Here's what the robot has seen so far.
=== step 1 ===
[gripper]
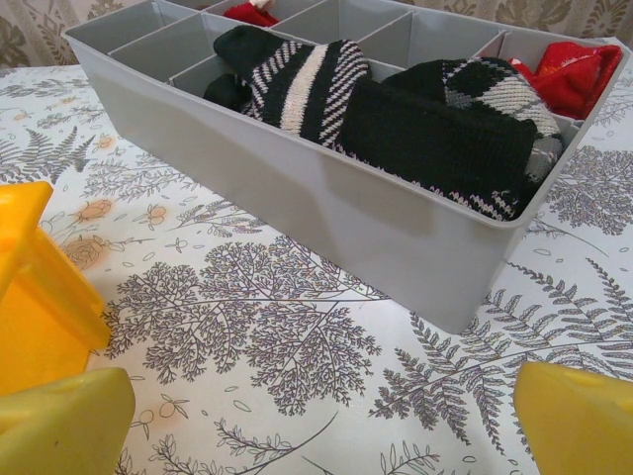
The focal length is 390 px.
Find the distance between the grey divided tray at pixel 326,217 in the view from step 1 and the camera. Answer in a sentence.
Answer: The grey divided tray at pixel 326,217 in the view from step 1 lies at roughly 18.6 cm from the camera.
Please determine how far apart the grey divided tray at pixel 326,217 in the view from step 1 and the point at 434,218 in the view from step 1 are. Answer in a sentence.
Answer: distance from the grey divided tray at pixel 326,217 in the view from step 1 to the point at 434,218 in the view from step 1 is roughly 6.0 cm
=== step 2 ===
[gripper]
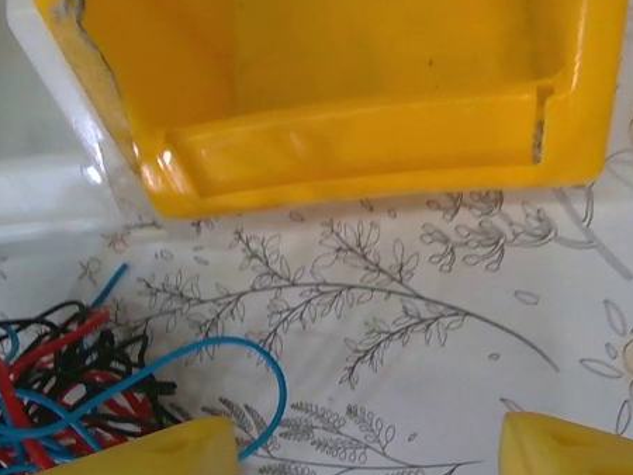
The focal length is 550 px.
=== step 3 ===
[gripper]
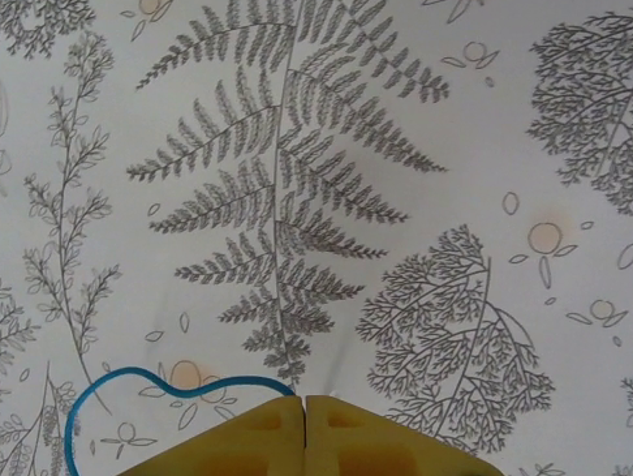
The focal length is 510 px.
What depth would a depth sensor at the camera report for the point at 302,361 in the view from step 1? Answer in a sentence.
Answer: The distance between the lens and the point at 302,361 in the view from step 1 is 18.0 cm.
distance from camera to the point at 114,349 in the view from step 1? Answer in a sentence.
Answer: In camera coordinates, the point at 114,349 in the view from step 1 has a depth of 18.9 cm.
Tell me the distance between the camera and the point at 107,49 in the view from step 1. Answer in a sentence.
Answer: The point at 107,49 in the view from step 1 is at a depth of 28.0 cm.
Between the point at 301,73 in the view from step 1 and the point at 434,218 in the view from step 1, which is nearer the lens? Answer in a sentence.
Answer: Between the point at 434,218 in the view from step 1 and the point at 301,73 in the view from step 1, the lens is nearest to the point at 434,218 in the view from step 1.
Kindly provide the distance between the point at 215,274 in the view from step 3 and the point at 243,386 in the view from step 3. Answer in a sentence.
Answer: A straight line from the point at 215,274 in the view from step 3 to the point at 243,386 in the view from step 3 would be 3.8 cm long.
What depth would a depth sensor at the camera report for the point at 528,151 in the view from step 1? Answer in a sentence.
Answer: Along the camera's viewing axis, the point at 528,151 in the view from step 1 is 13.1 cm out.
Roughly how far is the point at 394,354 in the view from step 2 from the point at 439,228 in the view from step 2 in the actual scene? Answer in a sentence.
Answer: A straight line from the point at 394,354 in the view from step 2 to the point at 439,228 in the view from step 2 would be 4.1 cm long.
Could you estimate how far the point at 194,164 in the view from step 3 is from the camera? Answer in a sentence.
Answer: Measured from the camera, the point at 194,164 in the view from step 3 is 16.4 cm away.
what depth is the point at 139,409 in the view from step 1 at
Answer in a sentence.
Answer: The z-distance from the camera to the point at 139,409 in the view from step 1 is 16.9 cm.
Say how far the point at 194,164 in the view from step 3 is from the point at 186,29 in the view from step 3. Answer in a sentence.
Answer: Going straight from the point at 194,164 in the view from step 3 to the point at 186,29 in the view from step 3 covers 4.4 cm.
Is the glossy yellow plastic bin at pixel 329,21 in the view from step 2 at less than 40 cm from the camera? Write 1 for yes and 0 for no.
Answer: 1
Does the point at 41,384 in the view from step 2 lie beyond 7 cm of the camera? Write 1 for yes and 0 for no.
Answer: 1
